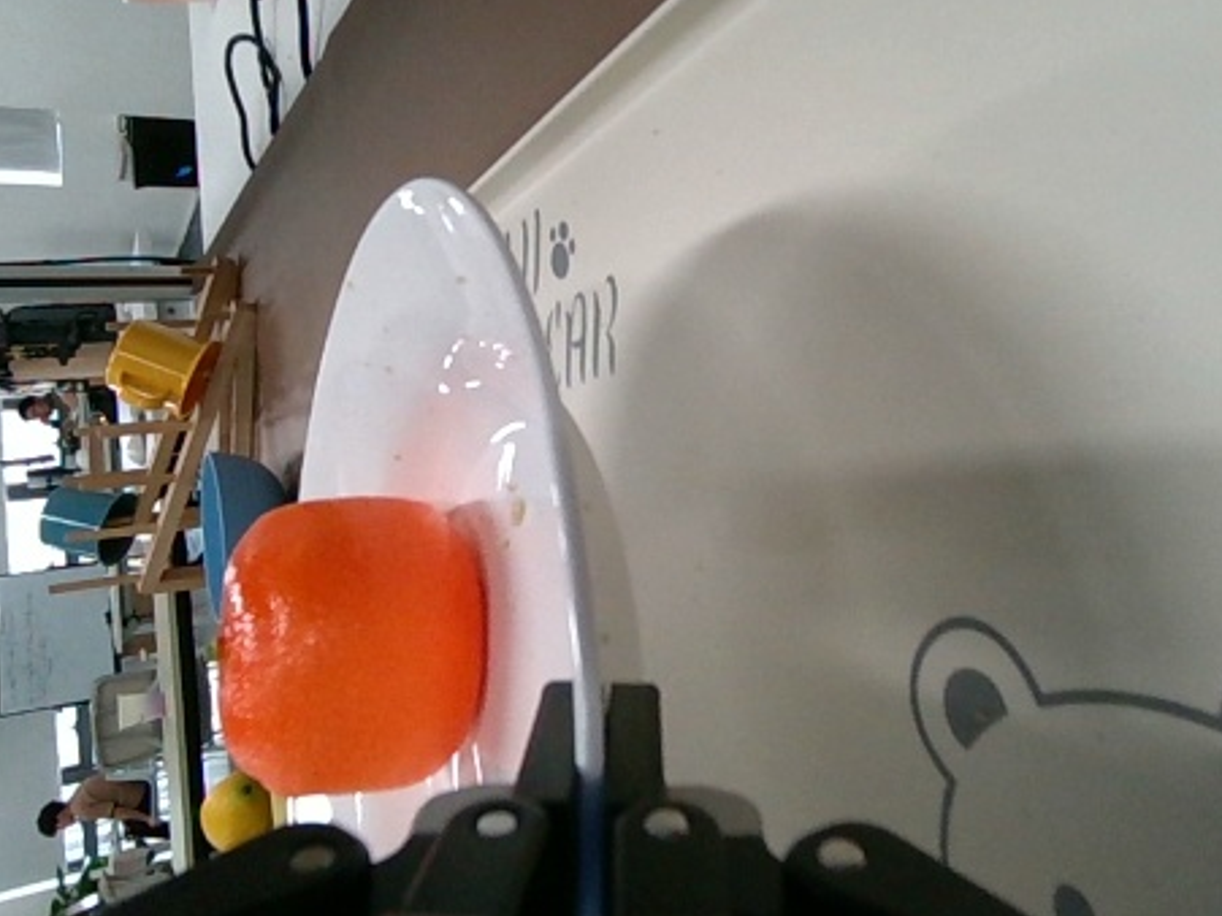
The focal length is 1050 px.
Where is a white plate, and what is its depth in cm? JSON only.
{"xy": [434, 405], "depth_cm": 25.8}
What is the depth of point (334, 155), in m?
0.643
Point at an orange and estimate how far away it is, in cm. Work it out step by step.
Location: (356, 594)
Edge pixels: (352, 500), (352, 789)
Size in pixels = 789 - 500 = 289 px
Actual size: about 6.2 cm
Depth = focal length * actual size / size in pixels = 1050 * 6.2 / 289 = 22.5 cm
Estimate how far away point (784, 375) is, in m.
0.249
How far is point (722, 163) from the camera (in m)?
0.269
